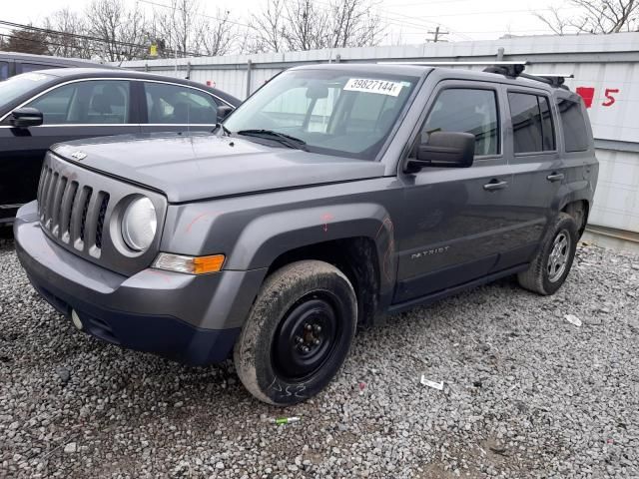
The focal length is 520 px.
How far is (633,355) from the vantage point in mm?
4027

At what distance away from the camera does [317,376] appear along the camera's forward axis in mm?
2918

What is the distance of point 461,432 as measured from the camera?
9.31 feet

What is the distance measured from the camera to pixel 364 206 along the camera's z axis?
283 centimetres

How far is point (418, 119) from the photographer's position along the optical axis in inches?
124

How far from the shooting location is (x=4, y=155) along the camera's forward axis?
461 cm

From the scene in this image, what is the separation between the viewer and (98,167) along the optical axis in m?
2.56

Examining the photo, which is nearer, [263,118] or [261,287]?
[261,287]

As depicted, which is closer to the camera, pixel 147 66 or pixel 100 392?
pixel 100 392

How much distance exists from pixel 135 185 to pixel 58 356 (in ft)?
4.61

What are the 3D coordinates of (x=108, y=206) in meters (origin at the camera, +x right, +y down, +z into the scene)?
(-0.96, -0.15, 2.38)

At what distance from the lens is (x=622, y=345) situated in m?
4.19

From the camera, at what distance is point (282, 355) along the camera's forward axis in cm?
269

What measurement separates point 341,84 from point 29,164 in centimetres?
308

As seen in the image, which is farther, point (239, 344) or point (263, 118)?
point (263, 118)

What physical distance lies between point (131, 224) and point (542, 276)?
12.6 ft

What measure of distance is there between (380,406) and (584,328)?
95.5 inches

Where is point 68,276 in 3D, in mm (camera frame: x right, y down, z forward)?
(-1157, 173, 2414)

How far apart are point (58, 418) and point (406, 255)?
206cm

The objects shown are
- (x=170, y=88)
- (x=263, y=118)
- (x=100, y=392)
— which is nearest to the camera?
(x=100, y=392)

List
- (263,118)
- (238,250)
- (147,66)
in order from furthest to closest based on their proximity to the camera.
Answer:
(147,66) > (263,118) > (238,250)

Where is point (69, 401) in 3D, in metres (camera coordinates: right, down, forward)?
(-1.30, 0.84, 2.71)

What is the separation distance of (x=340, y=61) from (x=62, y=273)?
9.91 metres
